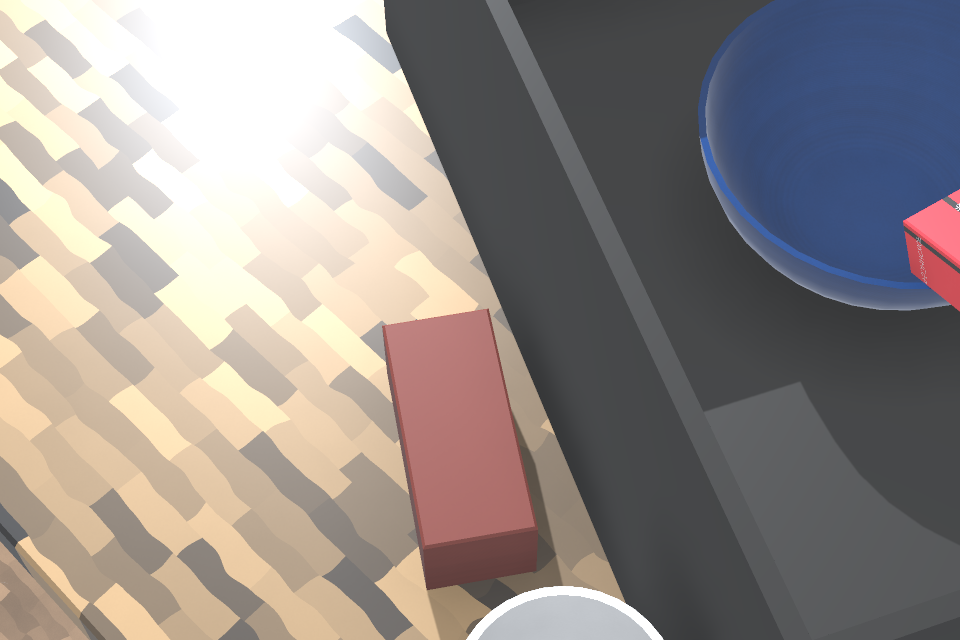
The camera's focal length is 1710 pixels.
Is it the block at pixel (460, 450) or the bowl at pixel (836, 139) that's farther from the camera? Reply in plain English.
The bowl is the farther one.
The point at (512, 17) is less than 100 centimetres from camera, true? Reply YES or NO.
YES
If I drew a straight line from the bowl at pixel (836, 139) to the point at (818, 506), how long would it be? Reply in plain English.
approx 17.9 centimetres
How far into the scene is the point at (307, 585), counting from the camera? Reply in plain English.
Somewhere near 65.6 centimetres.
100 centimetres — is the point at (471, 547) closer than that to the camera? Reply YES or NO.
YES
